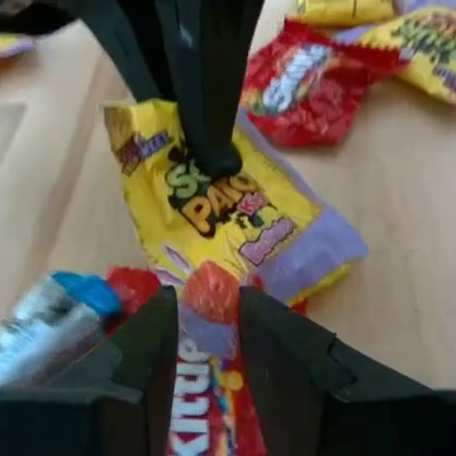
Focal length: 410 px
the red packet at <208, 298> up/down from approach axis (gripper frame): Up: 0.002 meters.
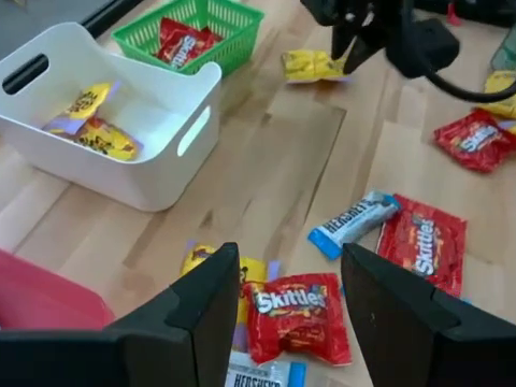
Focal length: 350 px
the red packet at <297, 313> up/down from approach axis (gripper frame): Down: 0.111 meters.
